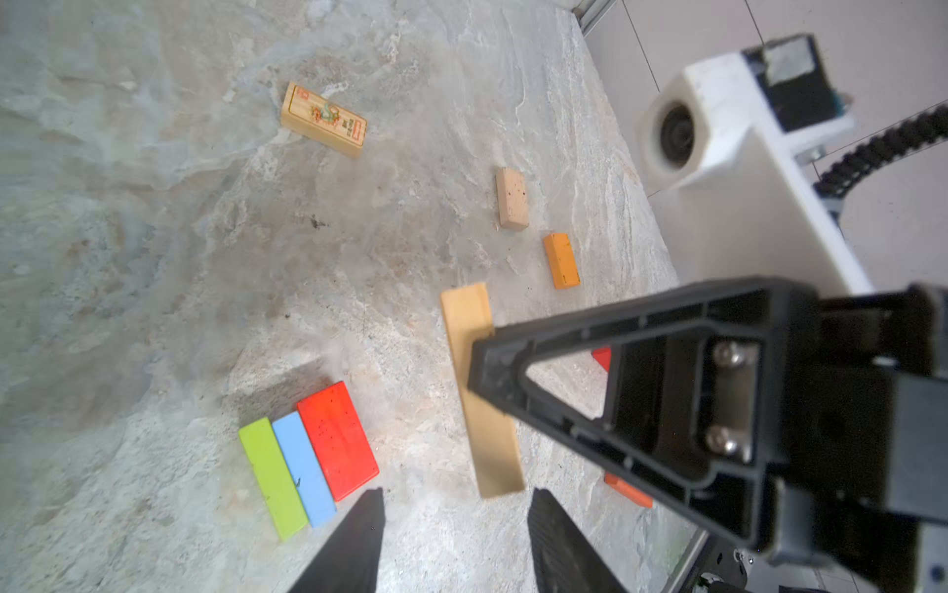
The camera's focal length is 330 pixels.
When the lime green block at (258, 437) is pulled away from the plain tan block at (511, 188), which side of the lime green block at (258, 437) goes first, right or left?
left
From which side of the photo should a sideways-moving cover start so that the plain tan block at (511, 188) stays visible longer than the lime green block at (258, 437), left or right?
left
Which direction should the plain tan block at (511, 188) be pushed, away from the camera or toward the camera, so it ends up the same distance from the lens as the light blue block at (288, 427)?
toward the camera
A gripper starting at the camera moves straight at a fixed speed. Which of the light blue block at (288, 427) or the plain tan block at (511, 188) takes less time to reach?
the light blue block
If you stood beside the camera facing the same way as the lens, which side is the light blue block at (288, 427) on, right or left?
left
